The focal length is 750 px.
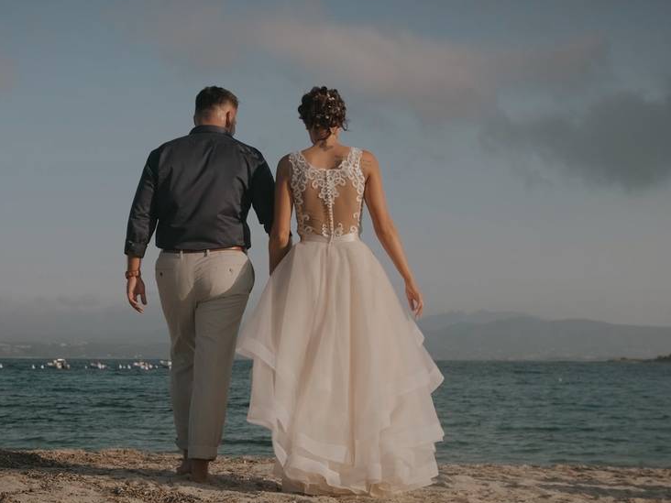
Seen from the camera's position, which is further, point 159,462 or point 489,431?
point 489,431

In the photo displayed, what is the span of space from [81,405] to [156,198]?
18.6 metres

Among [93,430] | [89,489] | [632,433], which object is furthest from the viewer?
[632,433]

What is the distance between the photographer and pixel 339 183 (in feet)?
16.7

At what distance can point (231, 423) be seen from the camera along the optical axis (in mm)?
16130

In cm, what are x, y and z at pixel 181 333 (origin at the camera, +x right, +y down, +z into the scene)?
(-109, 58, 527)

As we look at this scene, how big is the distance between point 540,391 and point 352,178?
112 feet

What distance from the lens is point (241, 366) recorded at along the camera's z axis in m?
77.1

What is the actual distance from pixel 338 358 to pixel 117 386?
32246 mm

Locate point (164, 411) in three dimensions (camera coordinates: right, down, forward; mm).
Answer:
(-4502, 4222, 19499)

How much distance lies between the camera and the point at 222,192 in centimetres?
520

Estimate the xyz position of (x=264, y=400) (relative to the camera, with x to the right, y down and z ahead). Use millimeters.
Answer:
(-458, 961, 4781)

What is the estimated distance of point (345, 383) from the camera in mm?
4872

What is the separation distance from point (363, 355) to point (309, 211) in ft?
3.41

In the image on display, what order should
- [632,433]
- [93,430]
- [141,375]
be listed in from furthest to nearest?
[141,375] → [632,433] → [93,430]

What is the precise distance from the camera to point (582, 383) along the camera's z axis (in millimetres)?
47394

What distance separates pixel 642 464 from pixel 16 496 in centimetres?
1162

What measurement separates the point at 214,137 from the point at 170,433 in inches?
413

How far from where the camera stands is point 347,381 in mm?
4888

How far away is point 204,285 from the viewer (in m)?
5.09

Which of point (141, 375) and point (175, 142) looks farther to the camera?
point (141, 375)

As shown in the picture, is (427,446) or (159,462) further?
(159,462)

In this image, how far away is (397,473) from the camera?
4896 mm
